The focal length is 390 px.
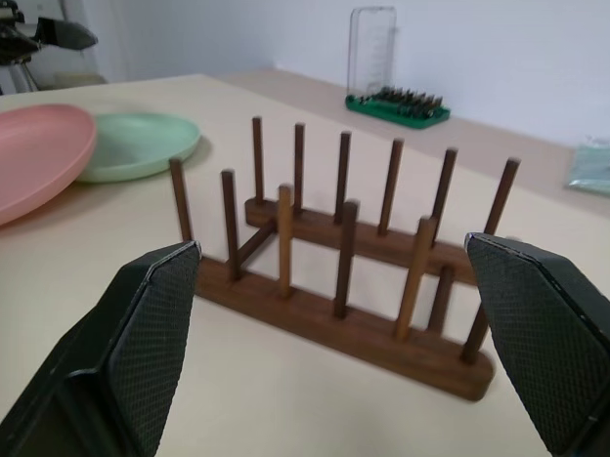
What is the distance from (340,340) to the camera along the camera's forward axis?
0.745ft

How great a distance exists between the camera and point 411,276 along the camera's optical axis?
194 millimetres

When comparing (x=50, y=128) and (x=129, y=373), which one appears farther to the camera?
(x=50, y=128)

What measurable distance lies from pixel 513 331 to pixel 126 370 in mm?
75

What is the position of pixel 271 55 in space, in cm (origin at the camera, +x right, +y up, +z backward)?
(-8.2, 42.4, -94.0)

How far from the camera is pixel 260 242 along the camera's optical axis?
0.315m

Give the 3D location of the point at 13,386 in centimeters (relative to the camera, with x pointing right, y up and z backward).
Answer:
(-15.9, -8.6, -20.6)

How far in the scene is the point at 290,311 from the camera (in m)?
0.237

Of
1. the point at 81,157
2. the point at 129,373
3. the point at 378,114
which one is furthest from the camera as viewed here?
the point at 378,114

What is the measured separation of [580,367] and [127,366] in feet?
0.240

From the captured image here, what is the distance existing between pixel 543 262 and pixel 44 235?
359mm

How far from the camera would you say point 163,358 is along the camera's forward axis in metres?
0.075

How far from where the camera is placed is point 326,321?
23.0 centimetres

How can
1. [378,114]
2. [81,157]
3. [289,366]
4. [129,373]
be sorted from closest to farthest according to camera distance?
[129,373] < [289,366] < [81,157] < [378,114]

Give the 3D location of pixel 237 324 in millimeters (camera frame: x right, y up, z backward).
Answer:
(-44, -63, -251)

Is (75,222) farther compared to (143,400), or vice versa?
(75,222)

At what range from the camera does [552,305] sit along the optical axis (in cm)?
6.9

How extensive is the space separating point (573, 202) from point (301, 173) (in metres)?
0.303

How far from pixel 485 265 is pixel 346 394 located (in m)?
0.144

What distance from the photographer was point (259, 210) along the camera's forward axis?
0.339 m

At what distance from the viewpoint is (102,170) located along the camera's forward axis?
0.387 m

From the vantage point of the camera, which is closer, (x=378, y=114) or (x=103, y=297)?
(x=103, y=297)

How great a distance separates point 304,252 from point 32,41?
0.369 metres
